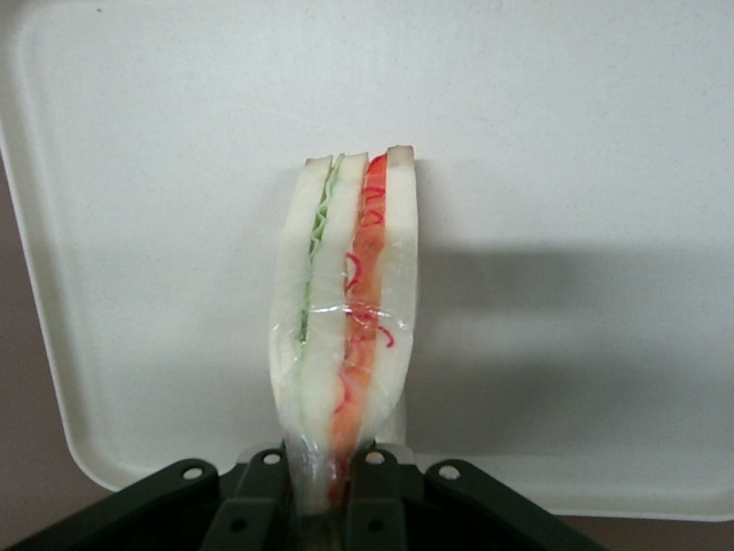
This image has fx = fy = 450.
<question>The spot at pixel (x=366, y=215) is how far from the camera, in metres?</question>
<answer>Depth: 0.169 m.</answer>
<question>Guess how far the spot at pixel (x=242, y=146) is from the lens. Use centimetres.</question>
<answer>The camera is 21.1 cm from the spot at pixel (x=242, y=146).</answer>
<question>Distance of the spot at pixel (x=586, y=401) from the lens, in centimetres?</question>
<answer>Close to 22.6 cm.</answer>
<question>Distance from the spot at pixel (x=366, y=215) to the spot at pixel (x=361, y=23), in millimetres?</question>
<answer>The distance is about 90 mm.</answer>
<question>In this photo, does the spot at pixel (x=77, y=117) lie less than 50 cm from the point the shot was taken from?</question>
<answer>yep</answer>
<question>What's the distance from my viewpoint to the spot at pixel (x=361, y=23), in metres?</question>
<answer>Roughly 0.193 m from the viewpoint.</answer>
